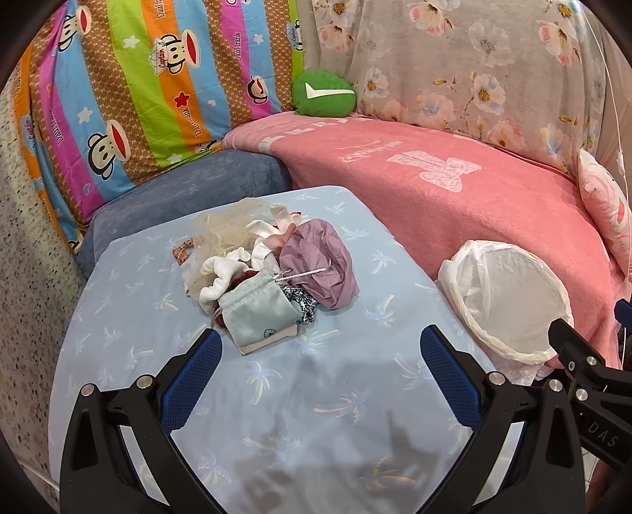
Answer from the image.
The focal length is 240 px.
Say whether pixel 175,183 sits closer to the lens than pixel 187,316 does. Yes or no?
No.
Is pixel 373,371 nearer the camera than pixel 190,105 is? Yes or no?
Yes.
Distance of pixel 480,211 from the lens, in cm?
~40.3 centimetres.
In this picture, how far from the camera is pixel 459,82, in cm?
~69.0 centimetres.
